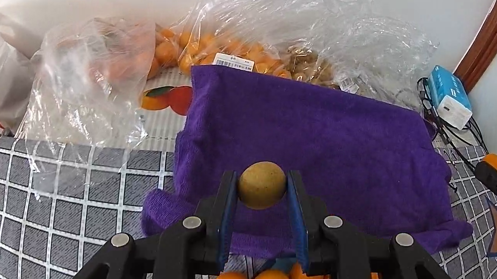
Please report the distance between the lens and the purple towel at <362, 154>.
29.6 centimeters
Tell me if the small round tan fruit at <261, 185> would slide into a 1 centimeter opening without touching the sides. Yes or no?
no
Give an estimate of the distance between the purple towel at <362, 154> and the small round tan fruit at <261, 185>.
23.4 centimeters
